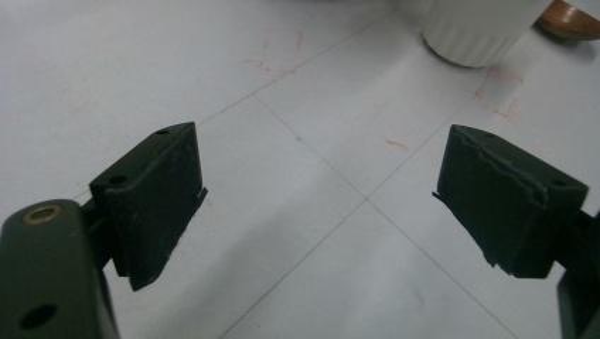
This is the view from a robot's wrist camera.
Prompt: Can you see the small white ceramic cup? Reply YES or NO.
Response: YES

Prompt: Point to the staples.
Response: staples not found

